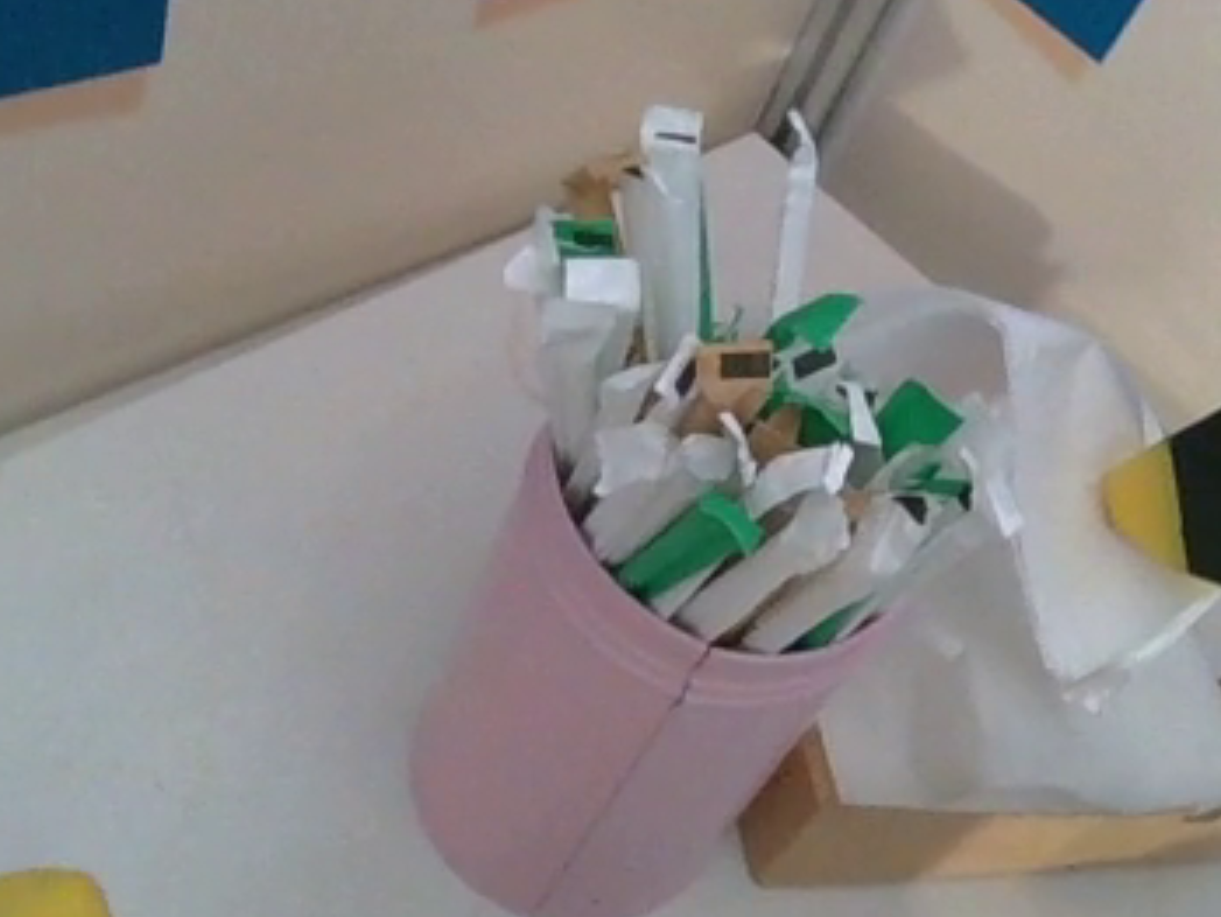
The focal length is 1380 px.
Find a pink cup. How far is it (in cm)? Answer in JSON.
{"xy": [596, 747], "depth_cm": 34.8}
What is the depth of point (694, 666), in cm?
31.8
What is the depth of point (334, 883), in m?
0.401
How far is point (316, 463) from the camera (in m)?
0.493
